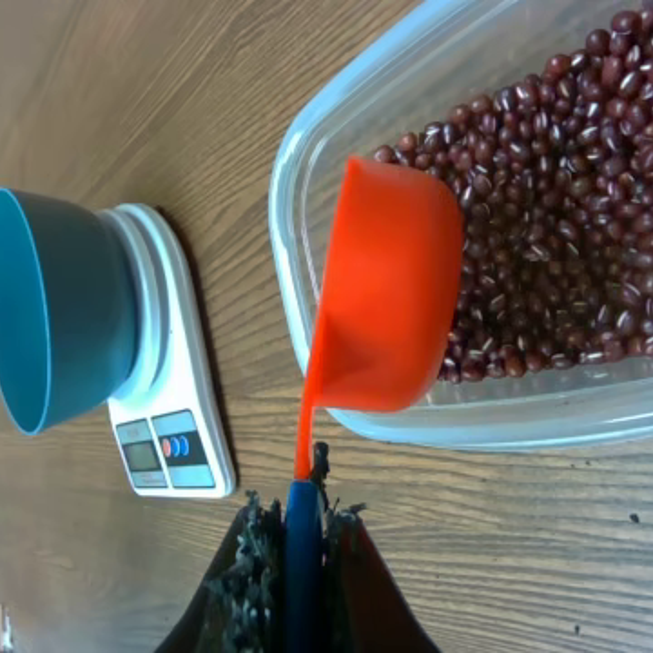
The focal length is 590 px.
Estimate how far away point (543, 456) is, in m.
0.222
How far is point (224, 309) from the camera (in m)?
0.384
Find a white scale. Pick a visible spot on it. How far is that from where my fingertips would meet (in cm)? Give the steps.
Where the fingertips would meet: pixel (317, 540), depth ≈ 9.5 cm
White scale: pixel (164, 405), depth ≈ 41.5 cm
Forward = object depth - fingertip depth = 41.5 - 9.5 = 32.0 cm
Right of the fingertips ≈ -10.9 cm
Down from the fingertips ≈ 2.3 cm
Distance = sqrt(forward^2 + right^2 + down^2) = sqrt(32.0^2 + (-10.9)^2 + 2.3^2) = 33.9 cm
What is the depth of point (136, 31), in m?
0.444
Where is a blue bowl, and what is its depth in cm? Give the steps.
Location: (55, 265)
Opposite edges: (46, 198), (73, 415)
Size in the image = sqrt((73 - 46)^2 + (415 - 198)^2) = 219 px
Physical size ≈ 13.8 cm
Depth = focal length * physical size / size in the image = 590 * 13.8 / 219 = 37.2 cm
